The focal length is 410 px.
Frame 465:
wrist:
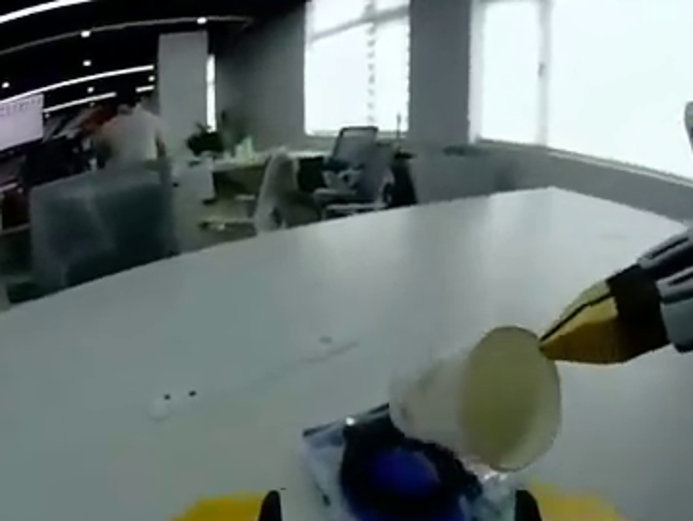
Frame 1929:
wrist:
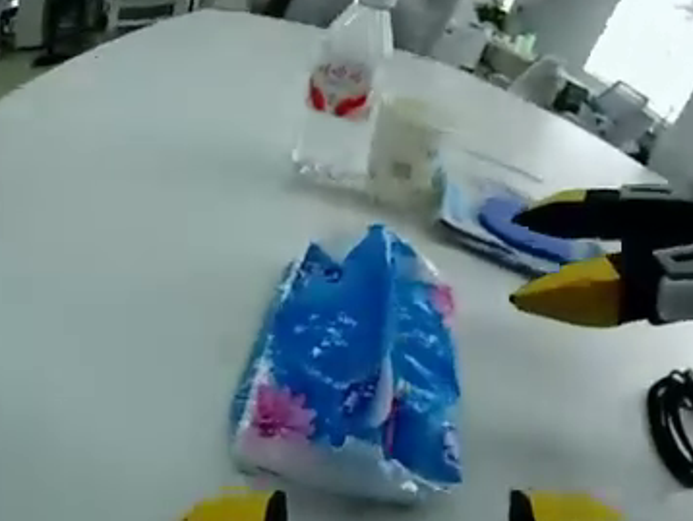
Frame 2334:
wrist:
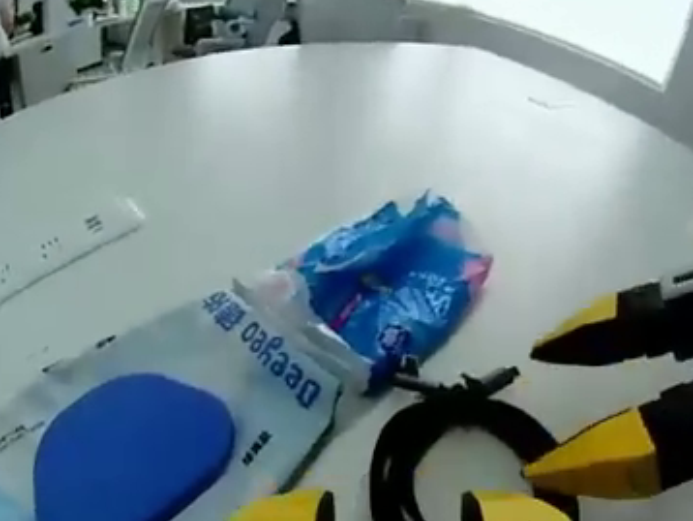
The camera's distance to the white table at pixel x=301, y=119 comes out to 44.9cm.
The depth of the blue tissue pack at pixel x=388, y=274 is 22.2cm.
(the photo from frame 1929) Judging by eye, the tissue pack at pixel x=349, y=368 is 17.1cm from the camera.
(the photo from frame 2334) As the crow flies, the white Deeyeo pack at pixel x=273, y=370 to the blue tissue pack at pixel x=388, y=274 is 8.0cm.
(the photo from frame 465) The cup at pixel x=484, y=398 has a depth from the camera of 17.3cm.
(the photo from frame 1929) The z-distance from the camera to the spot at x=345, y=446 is 14.7cm.
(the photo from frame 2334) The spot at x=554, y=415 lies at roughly 18.5cm from the camera.
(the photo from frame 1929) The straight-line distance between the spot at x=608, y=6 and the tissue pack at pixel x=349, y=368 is 478.1cm.
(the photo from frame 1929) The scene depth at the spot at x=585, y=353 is 24.6cm.
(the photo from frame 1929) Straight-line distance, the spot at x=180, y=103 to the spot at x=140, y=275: 24.0cm.
